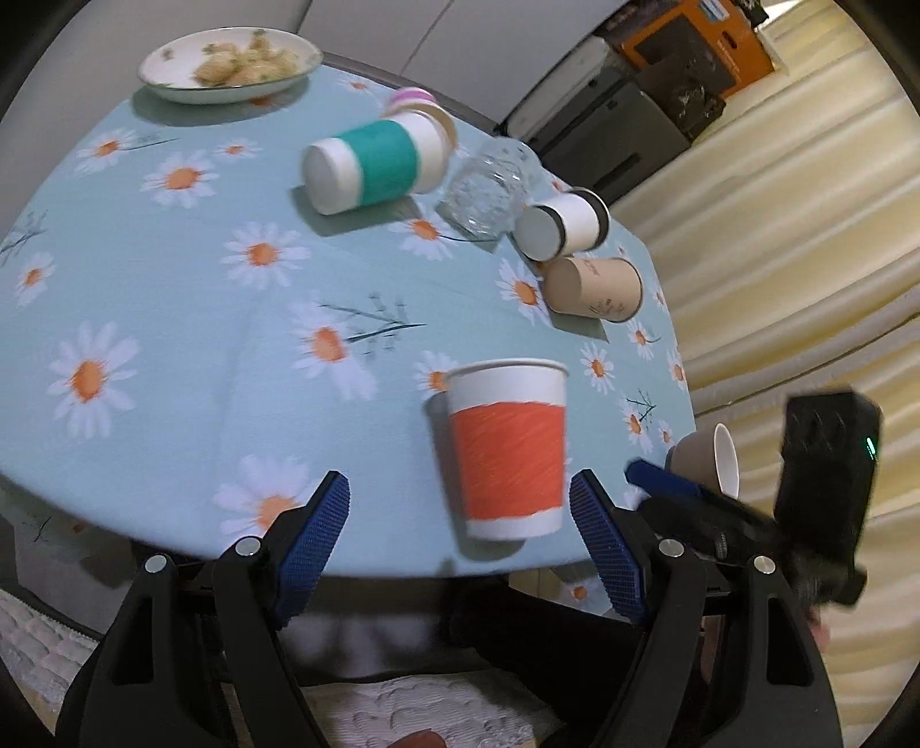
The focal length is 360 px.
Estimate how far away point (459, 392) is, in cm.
18.7
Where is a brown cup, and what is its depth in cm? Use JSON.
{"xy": [602, 289], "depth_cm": 29.2}
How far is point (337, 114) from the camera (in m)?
0.262
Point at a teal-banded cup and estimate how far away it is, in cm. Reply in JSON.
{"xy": [394, 157], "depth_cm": 19.9}
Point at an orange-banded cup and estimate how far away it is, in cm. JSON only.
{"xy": [506, 406], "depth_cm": 17.5}
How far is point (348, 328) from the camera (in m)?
0.206
